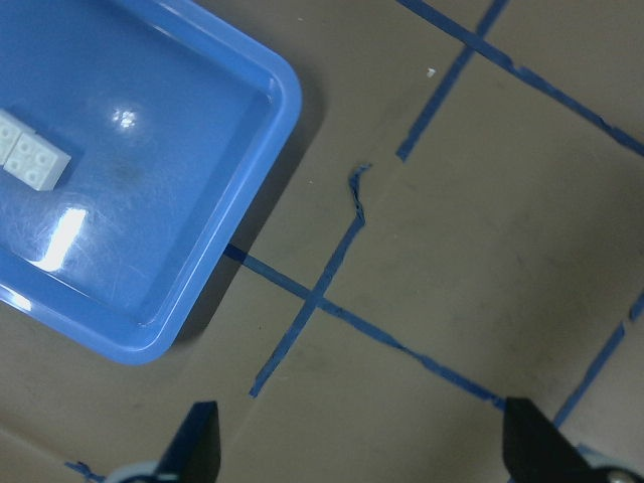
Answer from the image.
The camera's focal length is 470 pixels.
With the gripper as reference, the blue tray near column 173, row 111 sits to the left.
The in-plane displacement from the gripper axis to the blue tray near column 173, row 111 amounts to 13 cm left and 14 cm up.
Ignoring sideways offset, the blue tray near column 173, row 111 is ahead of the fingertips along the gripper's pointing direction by 22 cm.
